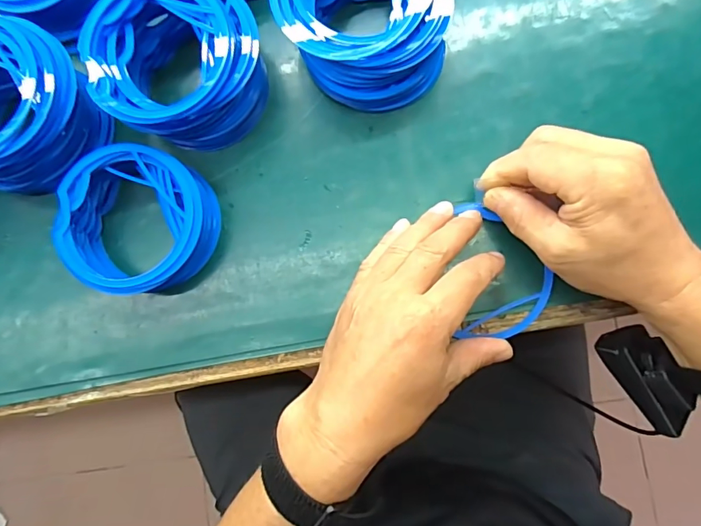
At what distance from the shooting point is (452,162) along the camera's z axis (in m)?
0.322

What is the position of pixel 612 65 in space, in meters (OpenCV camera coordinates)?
(0.183, -0.138, 0.314)

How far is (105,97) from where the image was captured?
291mm

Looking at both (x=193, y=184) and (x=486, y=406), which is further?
(x=486, y=406)

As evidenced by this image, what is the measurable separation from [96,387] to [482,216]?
296 millimetres

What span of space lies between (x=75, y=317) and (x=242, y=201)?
0.479ft

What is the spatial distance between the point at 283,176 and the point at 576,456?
423 millimetres

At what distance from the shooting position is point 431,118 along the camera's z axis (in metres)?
0.326

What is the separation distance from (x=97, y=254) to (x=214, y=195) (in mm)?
93

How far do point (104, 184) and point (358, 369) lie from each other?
0.737 feet

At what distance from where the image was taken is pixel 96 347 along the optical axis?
1.085 ft

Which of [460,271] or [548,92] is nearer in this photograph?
[460,271]

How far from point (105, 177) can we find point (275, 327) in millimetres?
161

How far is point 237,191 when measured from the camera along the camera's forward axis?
0.332m

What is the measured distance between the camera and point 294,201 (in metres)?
0.327

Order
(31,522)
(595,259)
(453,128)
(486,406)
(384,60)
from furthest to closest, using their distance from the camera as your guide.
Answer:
1. (31,522)
2. (486,406)
3. (453,128)
4. (384,60)
5. (595,259)

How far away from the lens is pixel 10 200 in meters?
0.342

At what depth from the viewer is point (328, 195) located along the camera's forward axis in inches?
12.83

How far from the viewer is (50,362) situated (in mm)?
331

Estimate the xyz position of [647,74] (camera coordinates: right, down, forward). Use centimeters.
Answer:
(20.8, -13.2, 31.3)

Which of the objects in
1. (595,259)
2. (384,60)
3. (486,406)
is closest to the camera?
(595,259)

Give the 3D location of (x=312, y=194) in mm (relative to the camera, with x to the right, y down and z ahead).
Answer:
(-27, -49, 326)

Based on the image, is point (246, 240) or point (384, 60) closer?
point (384, 60)
